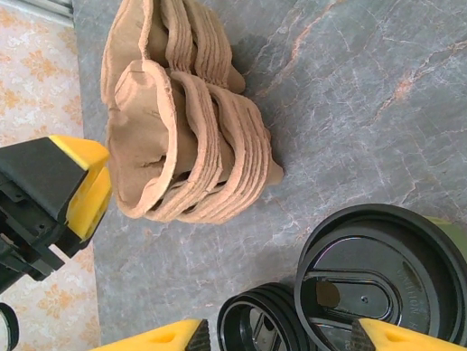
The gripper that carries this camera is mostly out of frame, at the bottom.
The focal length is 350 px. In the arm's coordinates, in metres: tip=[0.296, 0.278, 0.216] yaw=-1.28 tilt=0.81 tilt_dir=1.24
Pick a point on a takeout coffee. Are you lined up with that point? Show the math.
Takeout coffee: at (387, 290)
Where the gripper would land if lowered vertically: (394, 280)
Error right in the image ≈ -0.002 m
Error up in the image ≈ -0.005 m
Image right, in the arm's axes = (cos(yaw), sin(yaw)) = (cos(-1.28), sin(-1.28)) = (0.287, -0.958)
Image up, in the arm's axes = (-sin(yaw), cos(yaw)) = (0.958, 0.287)
Move = error right * image right + error up * image up = -0.002 * (0.287, -0.958) + (-0.005) * (0.958, 0.287) = (-0.005, 0.000) m
Goal = tip + move = (0.296, 0.278) + (-0.005, 0.000) = (0.291, 0.278) m
Distance to move = sqrt((-0.005)^2 + 0.000^2) = 0.005 m
Lined up (within 0.02 m)? 0.005 < 0.02, so yes
